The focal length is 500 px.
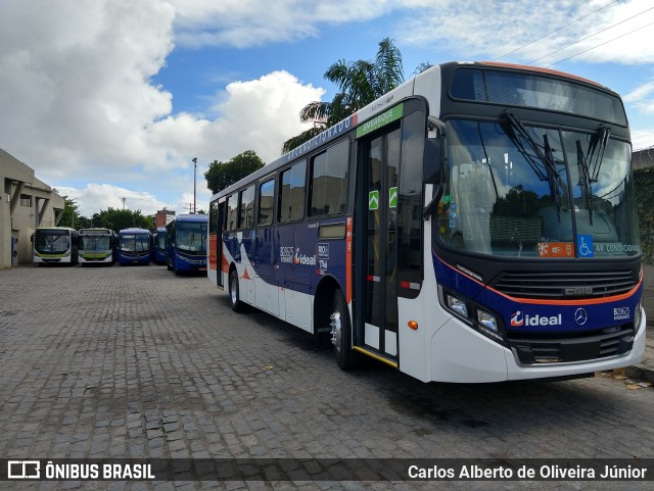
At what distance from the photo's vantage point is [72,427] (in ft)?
15.4

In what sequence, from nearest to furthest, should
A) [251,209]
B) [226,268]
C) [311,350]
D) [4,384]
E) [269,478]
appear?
[269,478]
[4,384]
[311,350]
[251,209]
[226,268]

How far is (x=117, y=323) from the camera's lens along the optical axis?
10820 millimetres

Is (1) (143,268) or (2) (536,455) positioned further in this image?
(1) (143,268)

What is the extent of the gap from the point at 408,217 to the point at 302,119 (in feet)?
50.8

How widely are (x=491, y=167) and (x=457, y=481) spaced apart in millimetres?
2598

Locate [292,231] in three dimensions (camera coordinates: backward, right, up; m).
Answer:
(-8.31, -0.56, 0.24)

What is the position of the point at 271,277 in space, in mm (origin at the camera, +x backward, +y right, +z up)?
(-9508, -1050, -597)

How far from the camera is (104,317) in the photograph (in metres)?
11.5

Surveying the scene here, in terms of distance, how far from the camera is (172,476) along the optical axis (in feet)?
12.2

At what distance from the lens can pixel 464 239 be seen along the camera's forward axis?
4383 millimetres

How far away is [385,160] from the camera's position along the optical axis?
5672 mm

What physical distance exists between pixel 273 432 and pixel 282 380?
68.2 inches

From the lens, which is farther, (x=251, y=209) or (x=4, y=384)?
(x=251, y=209)

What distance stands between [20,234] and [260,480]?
43.1m

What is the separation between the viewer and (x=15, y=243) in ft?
123

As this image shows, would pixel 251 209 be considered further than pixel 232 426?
Yes

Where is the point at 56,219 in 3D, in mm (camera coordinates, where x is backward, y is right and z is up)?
(-56688, -30385, 2872)

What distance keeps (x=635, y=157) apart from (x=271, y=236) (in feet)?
22.8

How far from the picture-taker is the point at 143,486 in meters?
3.58

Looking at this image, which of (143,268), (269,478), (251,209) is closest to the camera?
(269,478)

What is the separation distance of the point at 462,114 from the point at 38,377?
6001 millimetres

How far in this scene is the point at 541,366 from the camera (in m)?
4.30
